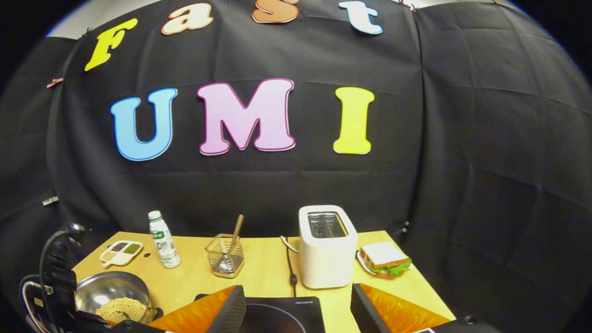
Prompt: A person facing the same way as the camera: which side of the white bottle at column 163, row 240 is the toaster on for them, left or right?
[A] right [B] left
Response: A

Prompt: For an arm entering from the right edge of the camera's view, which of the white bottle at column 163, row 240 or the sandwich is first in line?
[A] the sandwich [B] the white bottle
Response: A

